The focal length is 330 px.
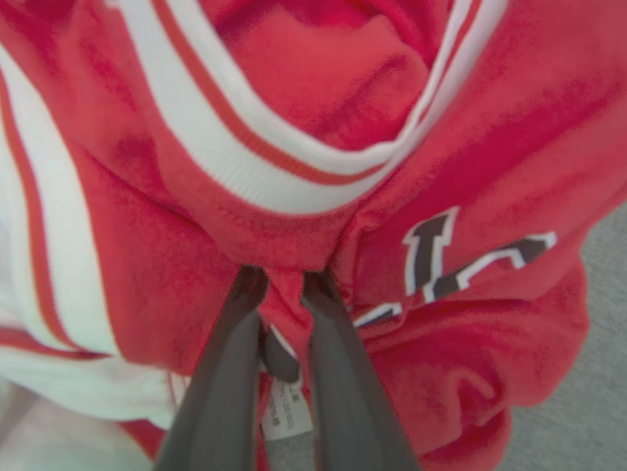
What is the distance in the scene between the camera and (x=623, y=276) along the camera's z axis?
11.6 centimetres

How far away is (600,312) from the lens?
116mm

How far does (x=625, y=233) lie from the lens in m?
0.12

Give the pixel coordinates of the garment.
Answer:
(467, 131)

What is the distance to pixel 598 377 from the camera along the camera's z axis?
11.3 centimetres

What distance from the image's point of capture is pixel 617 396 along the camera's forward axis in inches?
4.41

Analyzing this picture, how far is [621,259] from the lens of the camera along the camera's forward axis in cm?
11.7

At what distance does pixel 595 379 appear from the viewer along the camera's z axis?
0.11m
